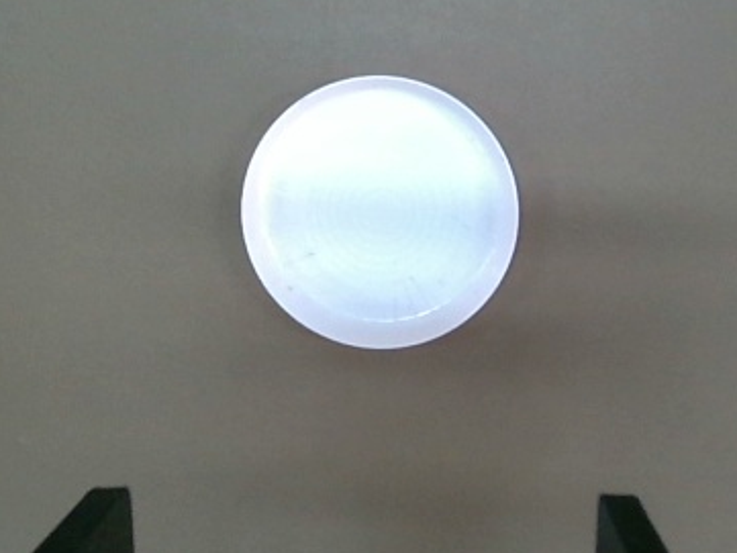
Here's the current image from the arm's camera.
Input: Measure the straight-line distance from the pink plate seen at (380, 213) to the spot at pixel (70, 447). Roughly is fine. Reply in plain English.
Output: The spot at pixel (70, 447) lies at a distance from the pink plate seen at (380, 213) of about 29 centimeters.
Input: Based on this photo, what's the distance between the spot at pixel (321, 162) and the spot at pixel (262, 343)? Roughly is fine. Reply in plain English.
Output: The direct distance between the spot at pixel (321, 162) and the spot at pixel (262, 343) works out to 14 centimeters.
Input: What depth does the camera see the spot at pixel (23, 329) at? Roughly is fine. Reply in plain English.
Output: The spot at pixel (23, 329) appears at a camera distance of 59 centimeters.
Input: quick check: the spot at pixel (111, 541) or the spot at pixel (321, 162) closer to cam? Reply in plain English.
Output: Looking at the spot at pixel (111, 541) and the spot at pixel (321, 162), what sits nearer the lens is the spot at pixel (111, 541).
